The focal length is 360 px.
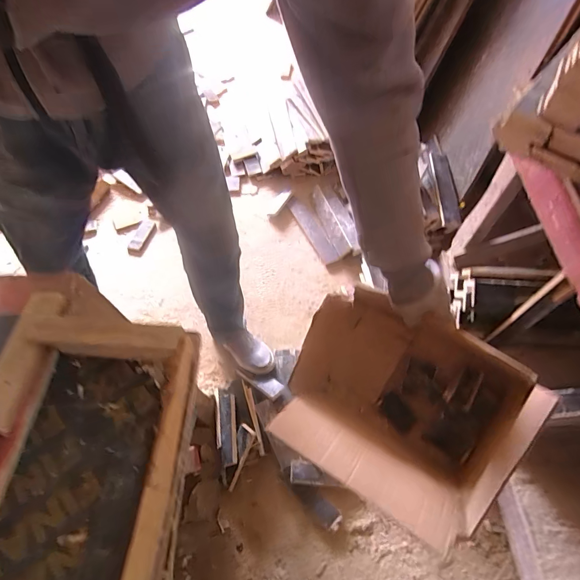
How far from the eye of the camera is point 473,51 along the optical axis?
127.6 cm

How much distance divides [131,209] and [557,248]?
150.4cm

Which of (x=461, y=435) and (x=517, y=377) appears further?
(x=461, y=435)

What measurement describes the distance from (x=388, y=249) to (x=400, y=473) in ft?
1.08

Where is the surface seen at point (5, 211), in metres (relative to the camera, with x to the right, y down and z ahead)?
(-0.509, -0.140, 0.637)

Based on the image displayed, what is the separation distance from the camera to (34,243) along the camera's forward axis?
694mm

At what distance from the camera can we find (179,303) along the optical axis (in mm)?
1292

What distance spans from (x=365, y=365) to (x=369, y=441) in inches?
5.74

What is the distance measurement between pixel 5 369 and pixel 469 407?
0.67 m

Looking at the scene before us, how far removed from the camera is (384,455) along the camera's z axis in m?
0.55

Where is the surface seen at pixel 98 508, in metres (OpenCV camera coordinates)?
(-0.214, 0.244, 0.397)

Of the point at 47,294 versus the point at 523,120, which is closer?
the point at 47,294

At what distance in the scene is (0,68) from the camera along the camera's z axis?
392 mm

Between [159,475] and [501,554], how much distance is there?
3.090 ft

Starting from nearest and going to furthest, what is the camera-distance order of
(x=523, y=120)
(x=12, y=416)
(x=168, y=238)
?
(x=12, y=416)
(x=523, y=120)
(x=168, y=238)

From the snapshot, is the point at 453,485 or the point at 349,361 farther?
the point at 349,361

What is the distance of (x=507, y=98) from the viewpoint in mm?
1178

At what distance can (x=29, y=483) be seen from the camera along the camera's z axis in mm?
407

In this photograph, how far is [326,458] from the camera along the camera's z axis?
1.676ft

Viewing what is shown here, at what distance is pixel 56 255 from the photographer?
717 mm

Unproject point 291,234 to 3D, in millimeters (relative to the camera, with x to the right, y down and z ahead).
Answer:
(8, -228, 1457)

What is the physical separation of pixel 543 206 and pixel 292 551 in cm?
99.8

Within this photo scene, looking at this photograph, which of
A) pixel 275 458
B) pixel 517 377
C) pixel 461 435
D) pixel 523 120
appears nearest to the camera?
pixel 517 377
